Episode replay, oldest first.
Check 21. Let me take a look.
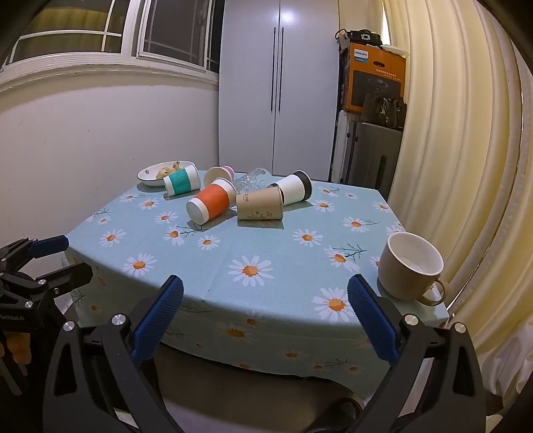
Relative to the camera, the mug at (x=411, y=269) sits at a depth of 200 mm.
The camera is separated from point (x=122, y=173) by 773 mm.
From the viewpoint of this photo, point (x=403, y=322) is 62 mm away.
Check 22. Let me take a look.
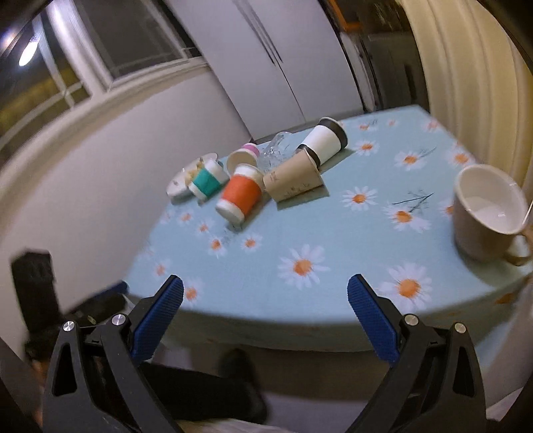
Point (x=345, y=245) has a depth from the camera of 243 mm.
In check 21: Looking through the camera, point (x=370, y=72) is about 968 mm away.
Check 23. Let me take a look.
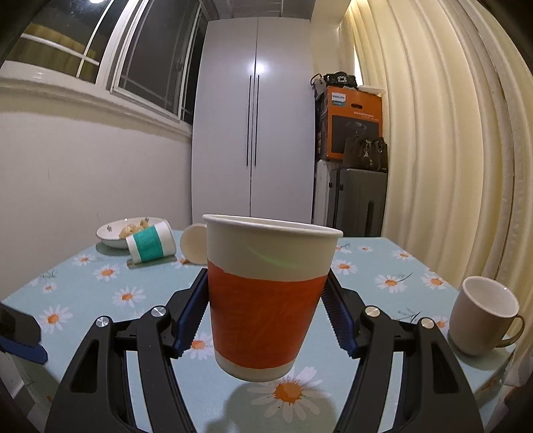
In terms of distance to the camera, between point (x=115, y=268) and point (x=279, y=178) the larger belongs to point (x=279, y=178).
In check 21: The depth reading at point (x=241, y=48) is 1252 mm.
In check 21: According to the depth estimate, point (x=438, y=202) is 765 mm from the camera.
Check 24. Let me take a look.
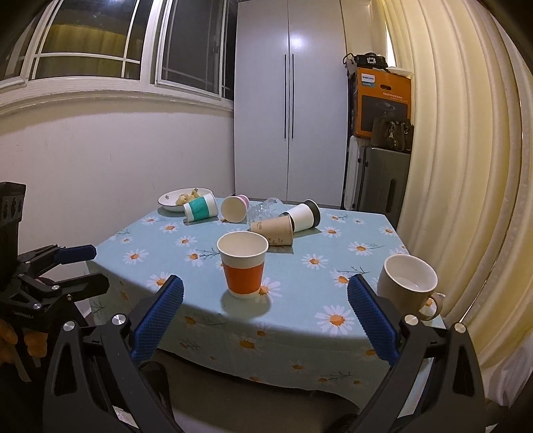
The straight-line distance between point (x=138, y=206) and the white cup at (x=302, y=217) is 807 mm.
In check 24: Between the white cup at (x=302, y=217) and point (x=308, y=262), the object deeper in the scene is the white cup at (x=302, y=217).
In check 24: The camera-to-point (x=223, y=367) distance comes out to 366 mm.
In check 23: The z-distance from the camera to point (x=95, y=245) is 388 mm.
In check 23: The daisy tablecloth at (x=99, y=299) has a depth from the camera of 211 mm.
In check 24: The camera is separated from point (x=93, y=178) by 586 mm.
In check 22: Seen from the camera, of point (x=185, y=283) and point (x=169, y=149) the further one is point (x=169, y=149).
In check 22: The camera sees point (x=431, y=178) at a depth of 233 mm.
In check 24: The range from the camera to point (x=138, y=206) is 872 mm.
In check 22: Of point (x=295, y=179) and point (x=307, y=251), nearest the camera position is point (x=307, y=251).
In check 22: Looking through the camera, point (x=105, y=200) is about 627 mm away.
